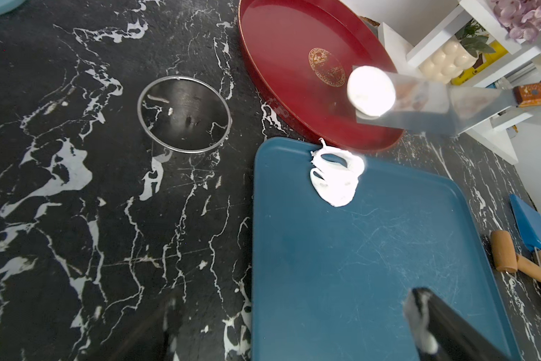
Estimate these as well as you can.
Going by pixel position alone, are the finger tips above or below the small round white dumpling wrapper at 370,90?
below
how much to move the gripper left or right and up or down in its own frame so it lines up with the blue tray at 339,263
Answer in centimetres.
4.4 right / 11.2 down
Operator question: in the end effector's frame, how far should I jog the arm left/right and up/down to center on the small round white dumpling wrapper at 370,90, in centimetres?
8.4 right / 3.5 up
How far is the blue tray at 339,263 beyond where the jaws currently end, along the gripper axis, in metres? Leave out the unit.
0.119
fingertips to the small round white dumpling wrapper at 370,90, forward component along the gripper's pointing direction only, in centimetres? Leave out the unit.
22.0
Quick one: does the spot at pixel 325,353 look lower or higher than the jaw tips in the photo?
lower
